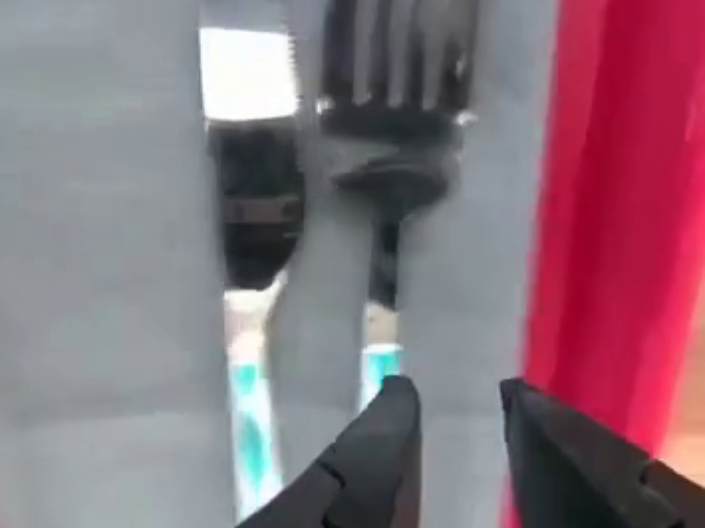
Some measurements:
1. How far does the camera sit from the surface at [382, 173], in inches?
roughly 5 inches
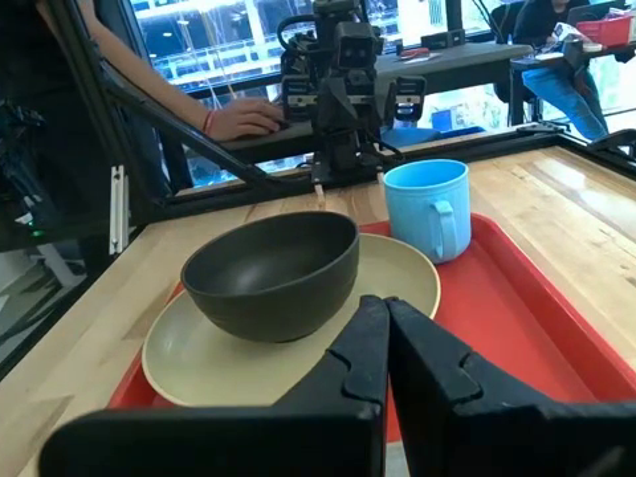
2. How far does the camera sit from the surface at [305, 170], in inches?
roughly 32 inches
